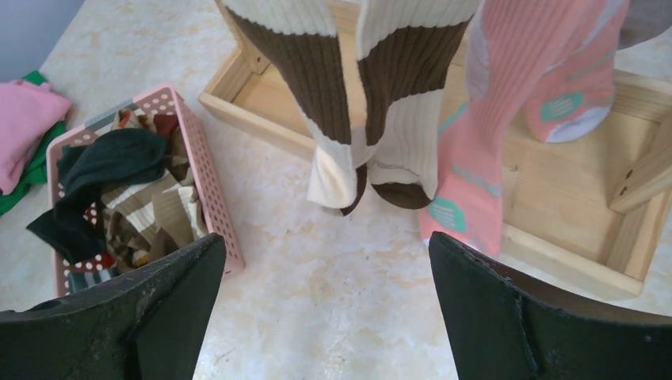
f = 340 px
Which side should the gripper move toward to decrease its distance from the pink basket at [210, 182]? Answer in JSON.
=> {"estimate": "left"}
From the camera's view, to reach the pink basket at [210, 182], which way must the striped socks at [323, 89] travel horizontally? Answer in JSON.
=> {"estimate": "left"}
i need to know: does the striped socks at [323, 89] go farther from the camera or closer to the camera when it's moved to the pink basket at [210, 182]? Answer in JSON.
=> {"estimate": "farther"}
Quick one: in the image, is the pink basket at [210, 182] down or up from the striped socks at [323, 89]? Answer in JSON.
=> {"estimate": "down"}
